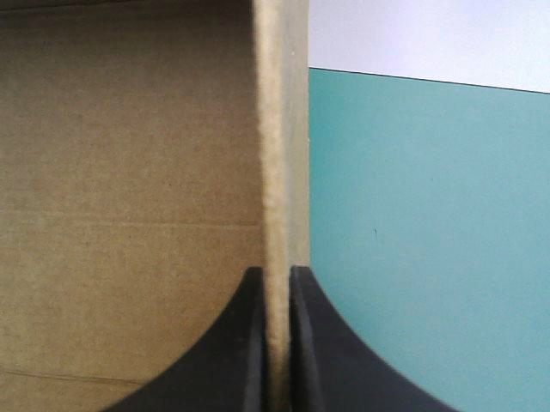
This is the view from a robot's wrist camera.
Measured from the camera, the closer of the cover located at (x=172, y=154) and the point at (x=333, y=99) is the cover located at (x=172, y=154).
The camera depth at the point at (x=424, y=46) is 55.0 centimeters.
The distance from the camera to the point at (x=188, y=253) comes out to 17.2 centimeters.
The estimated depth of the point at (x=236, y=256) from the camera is 17.4 centimeters.
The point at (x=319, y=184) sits 50.4 centimeters from the camera.
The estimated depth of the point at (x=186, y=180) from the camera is 16.8 centimeters.
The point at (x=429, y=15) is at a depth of 56.6 centimeters.
